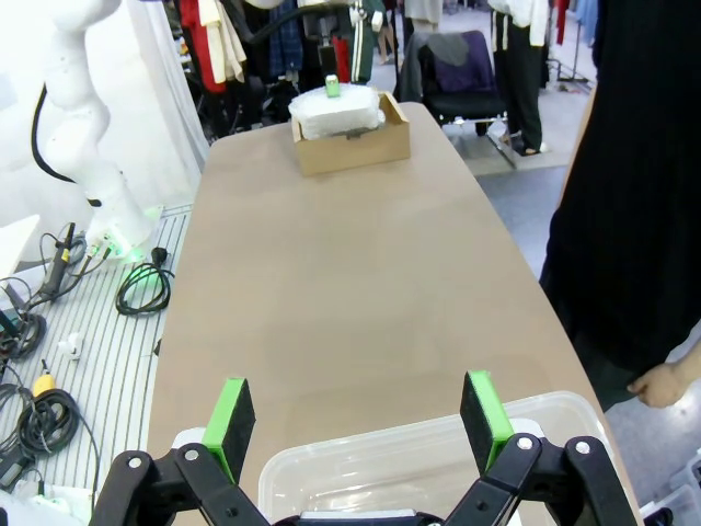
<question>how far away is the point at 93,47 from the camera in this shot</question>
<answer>Roughly 1333 millimeters</answer>
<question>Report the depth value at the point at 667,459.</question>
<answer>Roughly 1011 millimeters</answer>
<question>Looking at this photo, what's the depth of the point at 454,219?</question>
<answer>Roughly 689 millimeters</answer>
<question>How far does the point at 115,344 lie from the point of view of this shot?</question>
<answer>Roughly 754 millimeters</answer>
